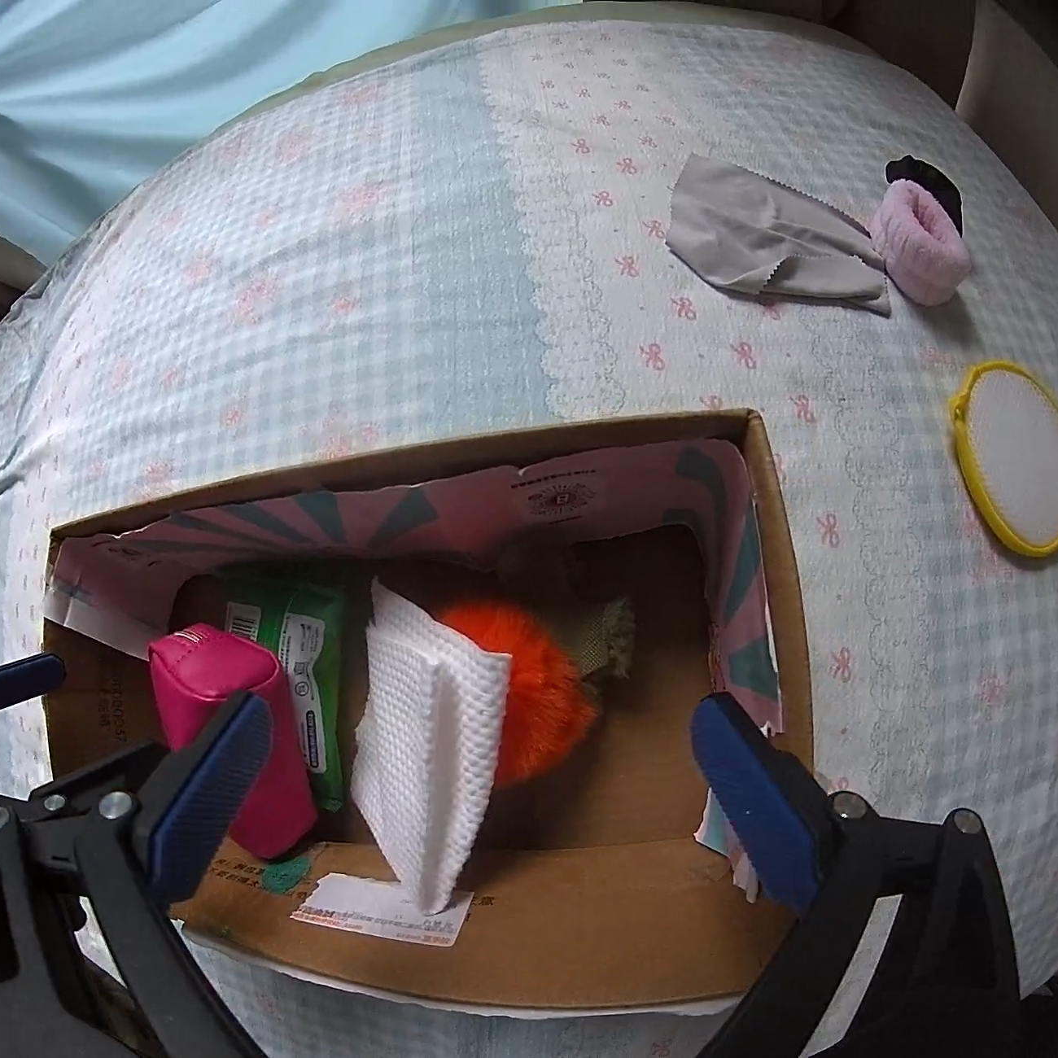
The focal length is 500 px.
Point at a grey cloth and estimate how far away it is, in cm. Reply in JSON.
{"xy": [749, 233], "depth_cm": 20.9}
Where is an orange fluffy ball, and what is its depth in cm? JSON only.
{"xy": [550, 714], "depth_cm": 16.3}
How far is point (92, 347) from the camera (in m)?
0.384
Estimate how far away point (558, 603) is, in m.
0.187
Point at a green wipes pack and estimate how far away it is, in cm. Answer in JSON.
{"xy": [297, 618], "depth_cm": 21.5}
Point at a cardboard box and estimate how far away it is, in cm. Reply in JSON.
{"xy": [600, 902], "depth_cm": 14.4}
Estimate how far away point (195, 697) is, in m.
0.158
